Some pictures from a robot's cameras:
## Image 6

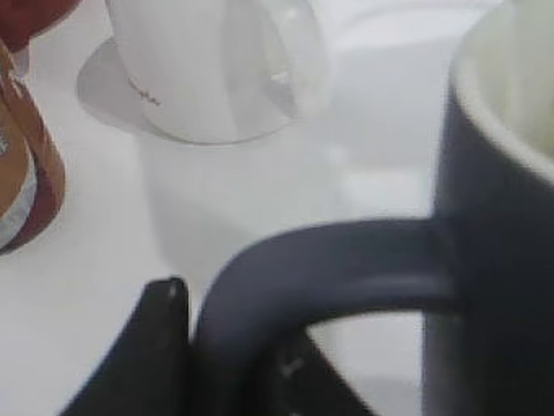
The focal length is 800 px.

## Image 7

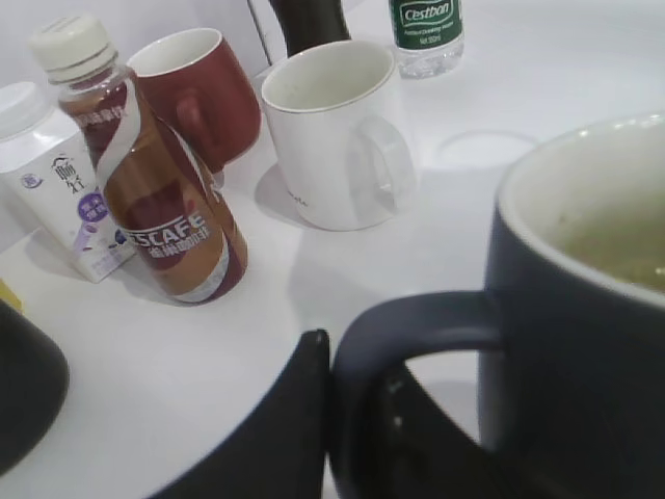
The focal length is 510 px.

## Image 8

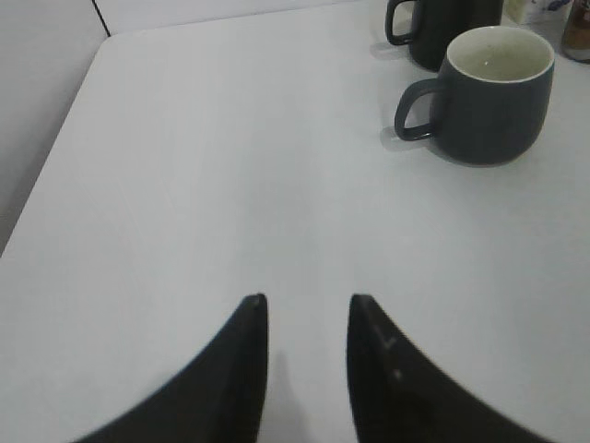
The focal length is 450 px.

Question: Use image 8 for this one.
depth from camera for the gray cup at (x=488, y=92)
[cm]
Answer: about 34 centimeters

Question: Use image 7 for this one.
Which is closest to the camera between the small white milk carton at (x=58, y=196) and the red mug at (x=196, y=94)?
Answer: the small white milk carton

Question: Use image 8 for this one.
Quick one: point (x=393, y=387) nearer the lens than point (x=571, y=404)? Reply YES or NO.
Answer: YES

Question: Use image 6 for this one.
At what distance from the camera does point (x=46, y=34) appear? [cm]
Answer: about 40 centimeters

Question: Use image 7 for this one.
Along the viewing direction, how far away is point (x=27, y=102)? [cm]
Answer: about 29 centimeters

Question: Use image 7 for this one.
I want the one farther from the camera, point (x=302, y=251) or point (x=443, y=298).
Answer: point (x=302, y=251)

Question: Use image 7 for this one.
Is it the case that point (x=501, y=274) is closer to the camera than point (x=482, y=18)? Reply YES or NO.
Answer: YES

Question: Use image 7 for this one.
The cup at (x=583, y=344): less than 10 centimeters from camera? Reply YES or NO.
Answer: YES

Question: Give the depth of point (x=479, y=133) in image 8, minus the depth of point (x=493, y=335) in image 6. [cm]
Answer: 27 centimeters

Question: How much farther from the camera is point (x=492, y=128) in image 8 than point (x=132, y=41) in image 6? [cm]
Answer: 6 centimeters

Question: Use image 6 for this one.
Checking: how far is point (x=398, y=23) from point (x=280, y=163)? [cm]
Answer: about 9 centimeters

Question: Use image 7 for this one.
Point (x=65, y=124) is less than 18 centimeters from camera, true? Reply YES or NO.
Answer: NO

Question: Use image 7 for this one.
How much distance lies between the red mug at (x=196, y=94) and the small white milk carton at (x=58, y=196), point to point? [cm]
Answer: about 12 centimeters

